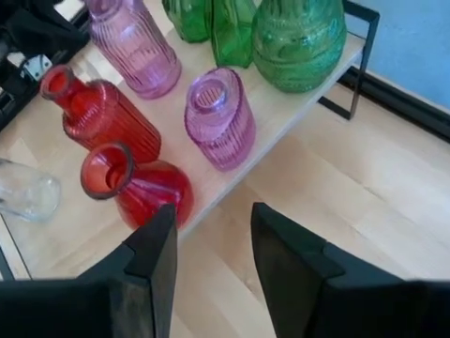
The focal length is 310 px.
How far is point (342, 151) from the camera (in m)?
0.393
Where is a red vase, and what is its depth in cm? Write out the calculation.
Pixel: (103, 120)
Edges: (76, 141), (123, 94)
Size in the image = sqrt((123 - 76)**2 + (141 - 94)**2) = 66 px
Actual size ~ 5.6 cm
Distance from the camera = focal length * actual size / size in the image = 310 * 5.6 / 66 = 26.3 cm
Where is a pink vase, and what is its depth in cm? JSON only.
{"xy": [217, 115], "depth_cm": 22.6}
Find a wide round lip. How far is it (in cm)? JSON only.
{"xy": [95, 195], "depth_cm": 20.5}
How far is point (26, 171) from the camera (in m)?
0.335
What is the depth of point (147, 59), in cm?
30.8
